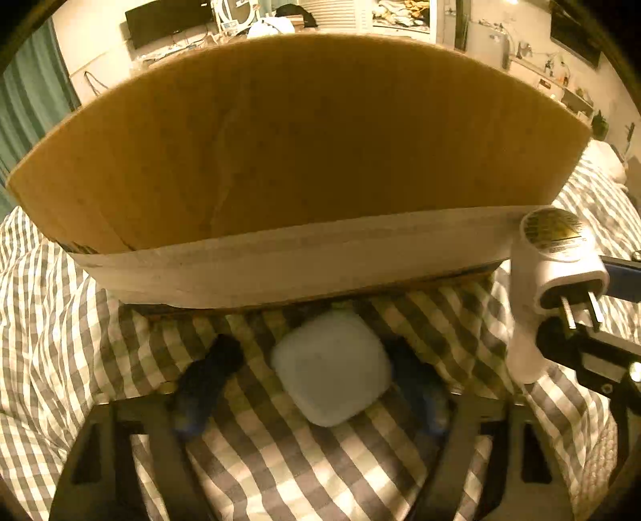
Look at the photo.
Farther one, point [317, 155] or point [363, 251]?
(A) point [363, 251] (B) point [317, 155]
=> (A)
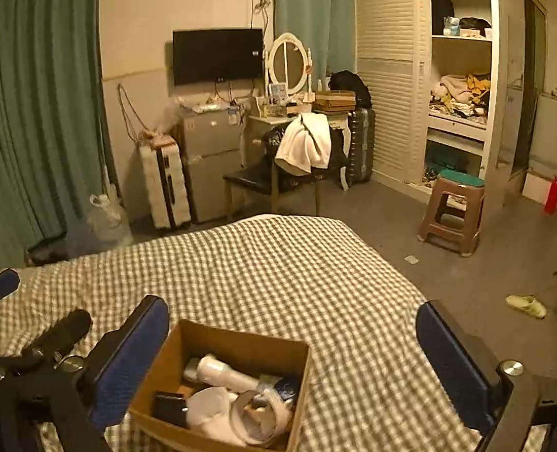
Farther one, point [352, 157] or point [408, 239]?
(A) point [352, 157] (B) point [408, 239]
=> (A)
